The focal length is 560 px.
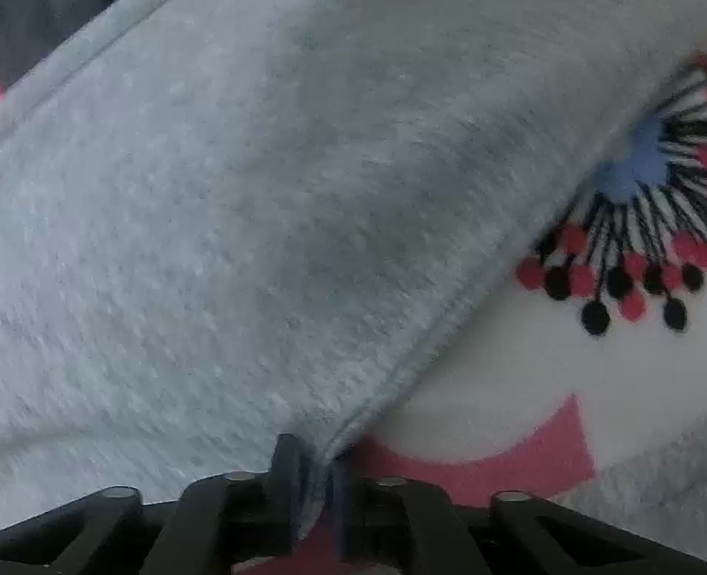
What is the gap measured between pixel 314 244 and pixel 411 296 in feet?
0.108

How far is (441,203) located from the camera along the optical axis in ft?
0.555

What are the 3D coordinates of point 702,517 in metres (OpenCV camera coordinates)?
(0.111, 0.069, 0.137)

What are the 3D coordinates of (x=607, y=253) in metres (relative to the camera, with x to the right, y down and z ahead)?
(0.084, -0.012, 0.169)

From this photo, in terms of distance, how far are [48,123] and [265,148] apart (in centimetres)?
10.2

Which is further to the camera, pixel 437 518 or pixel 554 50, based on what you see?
pixel 554 50

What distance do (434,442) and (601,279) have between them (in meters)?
0.075

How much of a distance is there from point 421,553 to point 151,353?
0.114 metres

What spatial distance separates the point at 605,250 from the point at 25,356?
7.93 inches

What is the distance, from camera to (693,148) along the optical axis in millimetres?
173

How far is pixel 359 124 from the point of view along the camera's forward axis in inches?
7.02

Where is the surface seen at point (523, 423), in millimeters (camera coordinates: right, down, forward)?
(53, 41, 161)

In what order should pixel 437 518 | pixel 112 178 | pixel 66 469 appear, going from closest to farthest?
pixel 437 518 < pixel 66 469 < pixel 112 178

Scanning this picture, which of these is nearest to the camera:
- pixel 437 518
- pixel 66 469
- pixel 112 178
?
pixel 437 518

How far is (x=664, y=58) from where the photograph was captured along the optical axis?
0.576 ft

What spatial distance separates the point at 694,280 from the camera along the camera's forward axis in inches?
6.44

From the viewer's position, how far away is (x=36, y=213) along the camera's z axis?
18.8 cm

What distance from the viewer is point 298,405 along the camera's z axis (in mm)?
158

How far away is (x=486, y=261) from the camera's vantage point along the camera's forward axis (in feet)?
0.542

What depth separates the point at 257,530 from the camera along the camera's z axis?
97mm

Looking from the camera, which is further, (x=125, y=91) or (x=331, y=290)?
(x=125, y=91)

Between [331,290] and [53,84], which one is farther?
[53,84]
